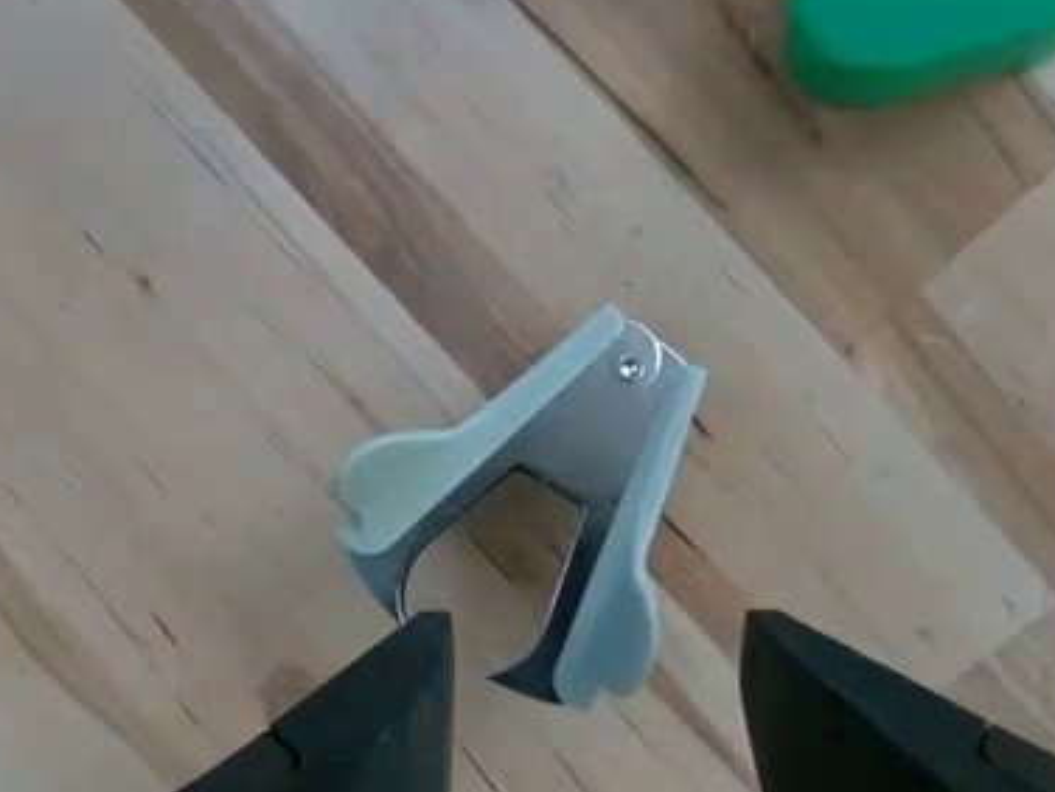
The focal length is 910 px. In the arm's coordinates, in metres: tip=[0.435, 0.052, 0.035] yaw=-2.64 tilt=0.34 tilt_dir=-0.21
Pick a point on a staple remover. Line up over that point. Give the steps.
Staple remover: at (599, 425)
Where the gripper would land: (636, 606)
Offset right in the image ≈ -0.006 m
Offset up in the image ≈ 0.024 m
Image right, in the arm's axes = (cos(yaw), sin(yaw)) = (cos(-2.64), sin(-2.64)) = (-0.877, -0.481)
Image up, in the arm's axes = (-sin(yaw), cos(yaw)) = (0.481, -0.877)
Move = offset right × image right + offset up × image up = -0.006 × (-0.877, -0.481) + 0.024 × (0.481, -0.877) = (0.017, -0.018) m
Target = tip + move = (0.435, 0.052) + (0.017, -0.018) = (0.452, 0.034) m
Distance to move = √(0.017² + (-0.018)²) = 0.025 m
Lined up to begin with (within 0.02 m)? 0.025 ≥ 0.02, so no
